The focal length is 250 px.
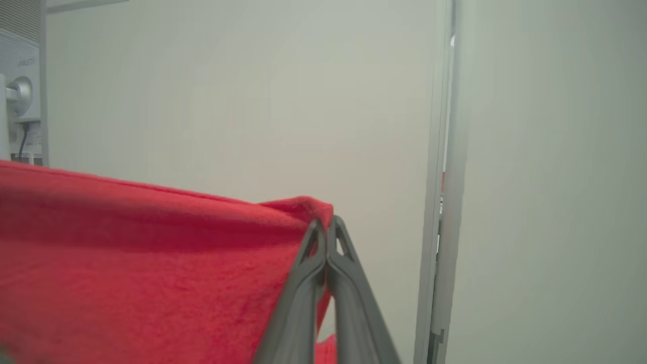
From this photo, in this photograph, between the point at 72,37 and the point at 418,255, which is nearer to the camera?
the point at 418,255

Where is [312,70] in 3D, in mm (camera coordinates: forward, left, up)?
(519, 22, 278)

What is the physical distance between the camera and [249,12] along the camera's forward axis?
0.52 meters

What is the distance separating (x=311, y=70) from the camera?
519 mm

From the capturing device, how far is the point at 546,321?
466 mm

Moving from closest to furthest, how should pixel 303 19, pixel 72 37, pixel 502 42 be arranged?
pixel 502 42
pixel 303 19
pixel 72 37

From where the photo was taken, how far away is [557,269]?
1.491 ft

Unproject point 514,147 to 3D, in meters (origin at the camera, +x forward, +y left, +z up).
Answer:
(0.453, -0.356, 0.103)

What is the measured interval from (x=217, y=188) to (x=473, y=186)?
551 millimetres

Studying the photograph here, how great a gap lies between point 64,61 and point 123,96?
0.19 meters

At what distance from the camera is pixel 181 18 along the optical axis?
21.26 inches

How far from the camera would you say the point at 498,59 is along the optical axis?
0.45 meters

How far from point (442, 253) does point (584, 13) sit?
49.9cm

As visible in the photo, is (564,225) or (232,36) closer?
(564,225)

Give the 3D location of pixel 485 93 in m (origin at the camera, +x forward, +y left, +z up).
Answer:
(0.457, -0.304, 0.205)

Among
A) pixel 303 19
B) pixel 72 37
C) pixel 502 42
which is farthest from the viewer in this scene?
pixel 72 37

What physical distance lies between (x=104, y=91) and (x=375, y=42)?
0.65 meters

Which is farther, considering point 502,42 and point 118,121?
point 118,121

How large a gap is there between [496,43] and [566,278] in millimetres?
457

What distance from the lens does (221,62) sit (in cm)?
54.5

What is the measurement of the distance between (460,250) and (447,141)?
217mm

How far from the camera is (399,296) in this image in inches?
20.63

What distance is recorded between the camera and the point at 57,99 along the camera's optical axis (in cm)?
60.2
